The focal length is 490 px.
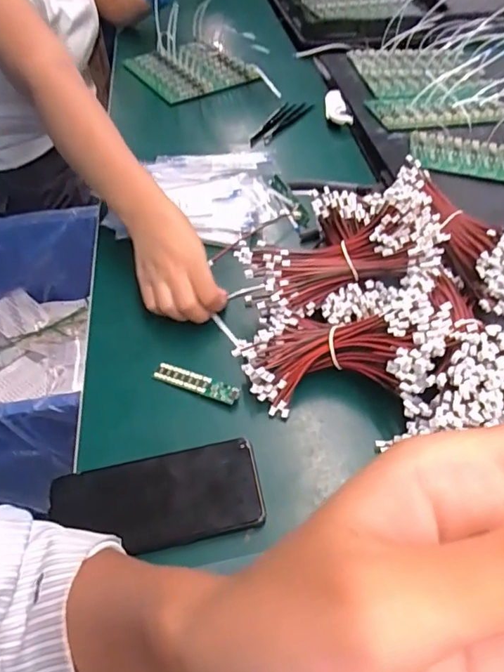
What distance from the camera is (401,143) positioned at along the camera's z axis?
0.616 meters

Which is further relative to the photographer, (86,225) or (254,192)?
(86,225)

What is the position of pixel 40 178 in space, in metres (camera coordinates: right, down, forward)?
(-0.362, -0.270, 0.892)

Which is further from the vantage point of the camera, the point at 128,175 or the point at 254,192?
the point at 254,192

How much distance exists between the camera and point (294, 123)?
0.717 m

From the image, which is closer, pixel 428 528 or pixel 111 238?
pixel 428 528

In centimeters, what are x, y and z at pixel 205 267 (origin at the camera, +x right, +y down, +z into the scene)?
(-4.1, -6.2, 45.8)

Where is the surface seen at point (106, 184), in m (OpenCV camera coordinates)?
(-0.137, -0.143, 0.488)

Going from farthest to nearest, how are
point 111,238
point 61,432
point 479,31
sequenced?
point 479,31
point 61,432
point 111,238

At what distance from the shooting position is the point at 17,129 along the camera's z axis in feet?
2.676

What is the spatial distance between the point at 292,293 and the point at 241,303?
7.9 centimetres

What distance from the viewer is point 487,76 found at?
2.136ft

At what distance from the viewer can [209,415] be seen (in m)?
0.405

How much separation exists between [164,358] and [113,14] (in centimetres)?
78.5

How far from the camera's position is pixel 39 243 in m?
0.854

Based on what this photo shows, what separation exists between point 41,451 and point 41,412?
2.46 inches

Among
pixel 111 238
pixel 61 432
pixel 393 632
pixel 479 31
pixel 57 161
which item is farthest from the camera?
pixel 57 161

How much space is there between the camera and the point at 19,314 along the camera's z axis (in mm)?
905

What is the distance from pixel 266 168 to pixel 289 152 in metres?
0.056

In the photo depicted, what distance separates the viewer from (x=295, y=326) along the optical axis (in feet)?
1.396

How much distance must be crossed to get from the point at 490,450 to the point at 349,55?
32.80 inches

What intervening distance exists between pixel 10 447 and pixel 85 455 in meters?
0.305

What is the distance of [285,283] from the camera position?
43.3cm
